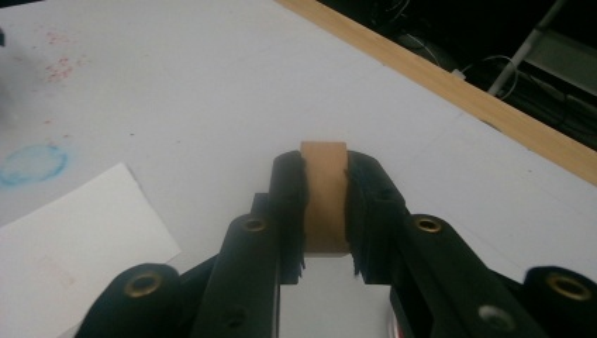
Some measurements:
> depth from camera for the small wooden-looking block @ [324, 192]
9 cm
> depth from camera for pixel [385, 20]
171 cm
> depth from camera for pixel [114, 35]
39 cm
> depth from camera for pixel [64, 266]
21 cm
